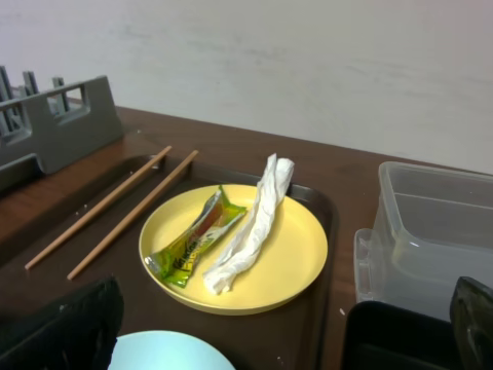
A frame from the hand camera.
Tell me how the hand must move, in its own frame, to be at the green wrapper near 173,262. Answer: 0.100 meters left, 0.118 meters down, 0.170 meters forward.
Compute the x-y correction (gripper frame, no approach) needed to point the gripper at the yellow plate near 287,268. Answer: 0.003 meters right, 0.140 meters down.
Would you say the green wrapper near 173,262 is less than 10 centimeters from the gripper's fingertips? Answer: no
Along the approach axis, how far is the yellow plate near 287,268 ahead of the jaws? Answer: Roughly 0.190 meters.
